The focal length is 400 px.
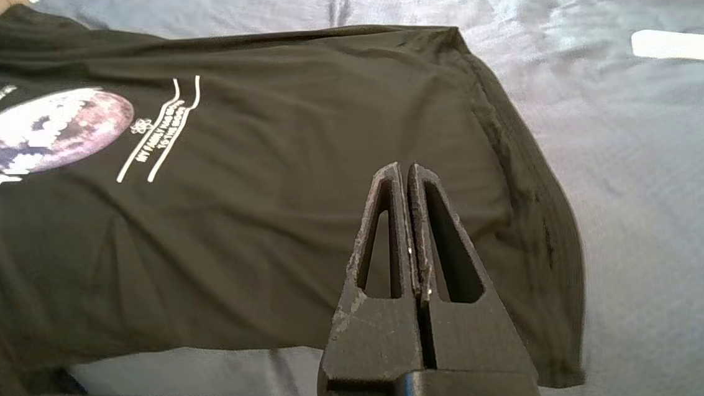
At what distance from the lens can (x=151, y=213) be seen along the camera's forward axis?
335 millimetres

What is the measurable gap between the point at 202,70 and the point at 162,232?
26.0cm

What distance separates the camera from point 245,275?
0.997 feet

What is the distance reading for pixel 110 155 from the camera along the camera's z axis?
384 mm

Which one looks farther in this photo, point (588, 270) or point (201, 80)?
point (201, 80)

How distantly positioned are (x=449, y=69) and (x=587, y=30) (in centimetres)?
24.0

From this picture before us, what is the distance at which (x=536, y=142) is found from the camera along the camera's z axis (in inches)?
15.00

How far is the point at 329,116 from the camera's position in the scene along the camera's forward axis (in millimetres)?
418

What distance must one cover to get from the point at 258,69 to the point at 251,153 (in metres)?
0.165

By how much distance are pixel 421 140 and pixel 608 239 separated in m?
0.179

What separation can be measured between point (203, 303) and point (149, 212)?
9.5 centimetres

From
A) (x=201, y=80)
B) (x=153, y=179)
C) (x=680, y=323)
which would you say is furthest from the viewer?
(x=201, y=80)

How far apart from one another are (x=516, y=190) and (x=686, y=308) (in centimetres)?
13.8

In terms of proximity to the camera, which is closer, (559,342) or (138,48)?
(559,342)

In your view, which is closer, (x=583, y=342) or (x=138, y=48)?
(x=583, y=342)

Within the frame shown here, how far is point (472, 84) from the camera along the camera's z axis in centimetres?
44.9

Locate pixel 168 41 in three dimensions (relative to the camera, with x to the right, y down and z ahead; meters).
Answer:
(-0.245, -0.208, 0.540)

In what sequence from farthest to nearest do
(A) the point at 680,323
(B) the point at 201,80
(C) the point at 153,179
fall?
(B) the point at 201,80 → (C) the point at 153,179 → (A) the point at 680,323

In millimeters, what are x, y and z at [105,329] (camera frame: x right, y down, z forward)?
(-175, 94, 292)

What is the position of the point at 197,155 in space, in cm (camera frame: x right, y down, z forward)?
(-14.6, -4.0, 38.3)

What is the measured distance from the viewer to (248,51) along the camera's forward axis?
0.529 meters

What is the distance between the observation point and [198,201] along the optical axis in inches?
13.53

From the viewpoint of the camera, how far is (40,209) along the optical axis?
34.0 cm
